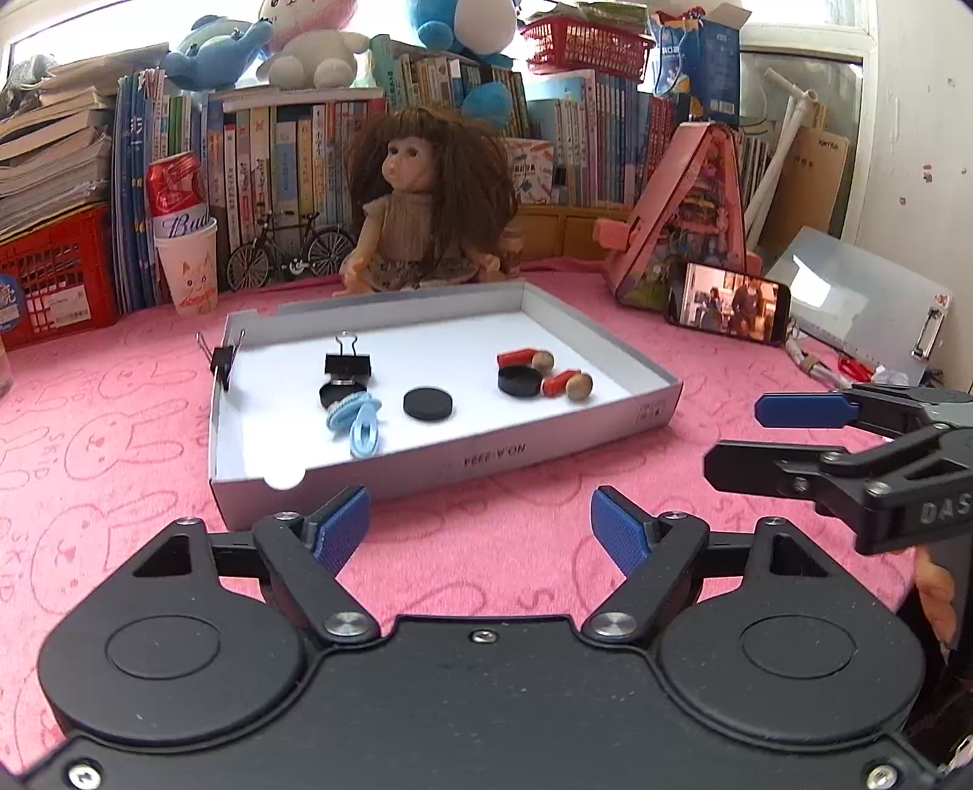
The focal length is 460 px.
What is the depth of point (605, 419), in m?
0.274
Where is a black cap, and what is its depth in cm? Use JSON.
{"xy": [519, 381], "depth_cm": 33.5}
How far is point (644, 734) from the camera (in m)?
0.038
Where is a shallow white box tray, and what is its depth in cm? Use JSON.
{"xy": [457, 453], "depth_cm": 23.2}
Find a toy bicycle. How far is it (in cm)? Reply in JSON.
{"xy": [286, 252], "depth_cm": 52.0}
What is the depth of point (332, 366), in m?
0.318
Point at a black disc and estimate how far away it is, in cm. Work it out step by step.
Location: (427, 403)
Endpoints: (403, 404), (452, 404)
Apparent span = 452 - 403 = 49 px
Actual span ~ 3.3 cm
Distance from the camera = focal length * actual span / apparent span = 460 * 3.3 / 49 = 31.0 cm
